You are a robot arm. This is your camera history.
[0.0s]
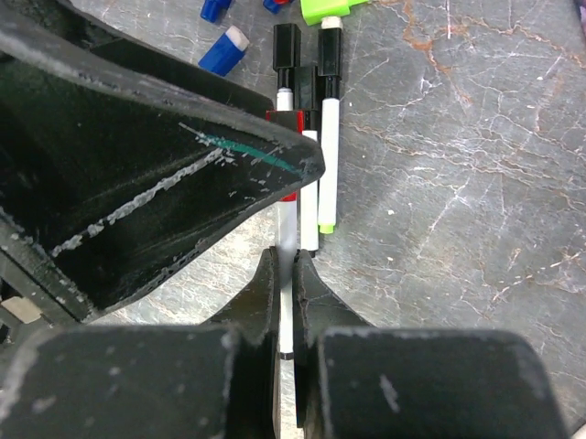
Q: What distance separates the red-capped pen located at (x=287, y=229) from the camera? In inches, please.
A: 5.5in
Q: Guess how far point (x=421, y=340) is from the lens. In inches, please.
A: 1.3in
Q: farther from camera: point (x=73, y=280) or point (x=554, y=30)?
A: point (x=554, y=30)
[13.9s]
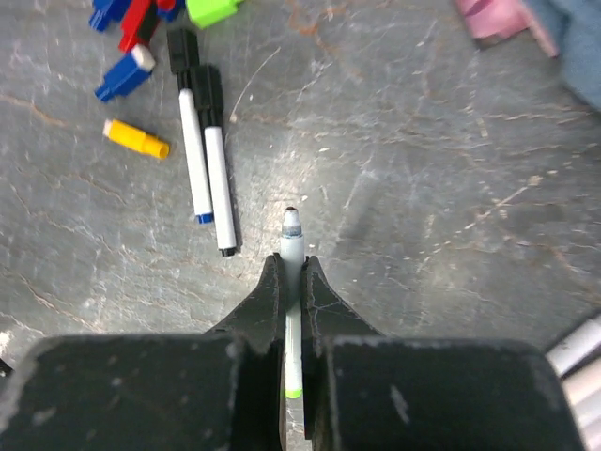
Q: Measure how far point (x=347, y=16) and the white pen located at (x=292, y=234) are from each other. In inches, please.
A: 4.9in
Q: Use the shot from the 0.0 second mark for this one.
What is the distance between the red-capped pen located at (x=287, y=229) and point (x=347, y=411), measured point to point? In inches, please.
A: 4.4in
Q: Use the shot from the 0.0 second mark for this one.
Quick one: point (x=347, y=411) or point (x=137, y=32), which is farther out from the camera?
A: point (x=137, y=32)
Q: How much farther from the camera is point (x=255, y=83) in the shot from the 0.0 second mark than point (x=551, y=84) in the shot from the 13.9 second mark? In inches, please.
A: 1.8in
